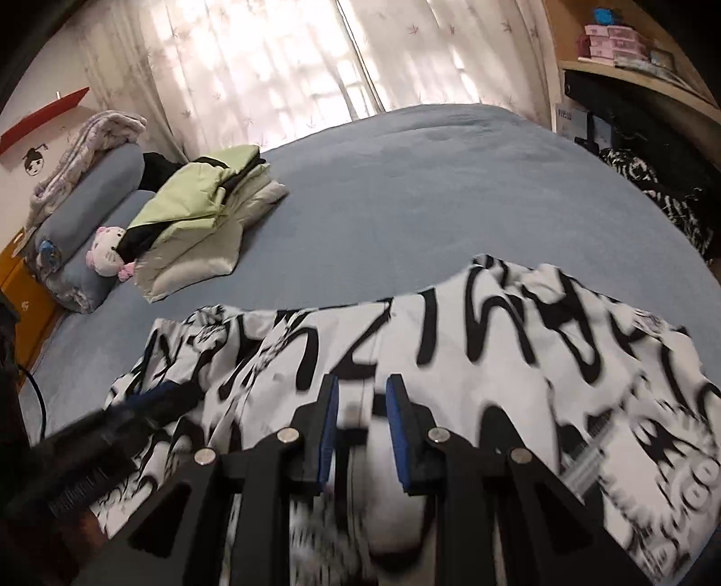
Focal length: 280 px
Along the optical axis, what's the offset from the spot at (238, 342) to the spot at (216, 105)?
=> The spot at (216, 105) sits 69.3 centimeters further back.
Measure the straight-line distance from the spot at (478, 150) to the spot at (555, 304).
=> Roughly 37.2 centimeters.
What's the extra depth of the spot at (478, 150) beyond the spot at (461, 510)?
=> Just about 36.9 centimeters.
20 centimeters — is the spot at (567, 239) closer than that to the camera? Return a boolean.
=> false
distance the spot at (567, 239) and the spot at (238, 342)
=> approx 36.4 centimeters
Judging from the image, how far is the spot at (472, 417) from the spot at (216, 105)?
=> They're about 153.2 centimeters apart.
